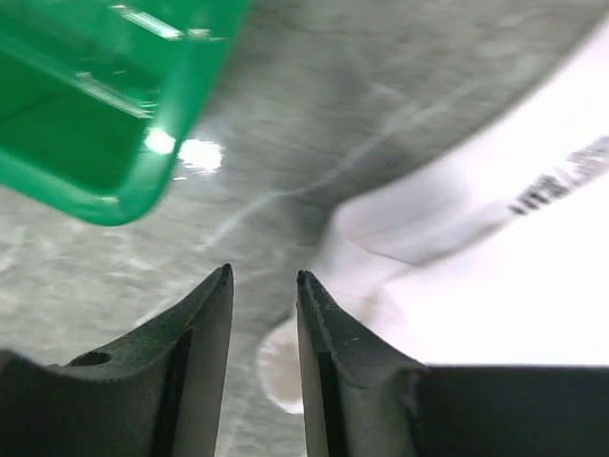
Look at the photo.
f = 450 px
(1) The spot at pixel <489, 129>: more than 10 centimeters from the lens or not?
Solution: Yes
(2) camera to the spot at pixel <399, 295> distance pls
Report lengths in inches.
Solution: 8.5 inches
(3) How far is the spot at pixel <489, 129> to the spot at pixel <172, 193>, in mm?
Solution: 132 millimeters
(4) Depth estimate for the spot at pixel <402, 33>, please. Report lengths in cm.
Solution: 16.3 centimeters
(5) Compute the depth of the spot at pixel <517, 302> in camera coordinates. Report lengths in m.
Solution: 0.220 meters
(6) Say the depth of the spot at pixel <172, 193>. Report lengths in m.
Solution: 0.186 meters
